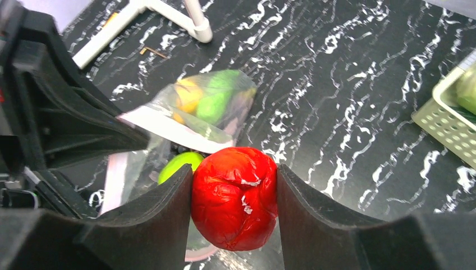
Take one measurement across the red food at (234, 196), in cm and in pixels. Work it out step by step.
Real size ≈ 5.4 cm
Edge pixels: (234, 147), (234, 250)
Apparent size = 250 - 147 = 103 px
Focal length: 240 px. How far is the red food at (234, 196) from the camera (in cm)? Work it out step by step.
Depth = focal length × real size / apparent size = 240 × 5.4 / 103 = 12.6 cm
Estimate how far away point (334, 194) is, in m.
0.40
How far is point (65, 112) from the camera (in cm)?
16.0
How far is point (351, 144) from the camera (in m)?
0.41
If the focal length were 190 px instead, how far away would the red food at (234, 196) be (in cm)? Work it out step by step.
Depth = focal length × real size / apparent size = 190 × 5.4 / 103 = 10.0 cm
